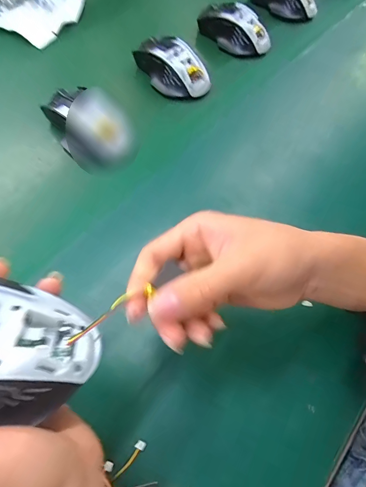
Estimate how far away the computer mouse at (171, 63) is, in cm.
42.9
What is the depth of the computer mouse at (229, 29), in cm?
47.4
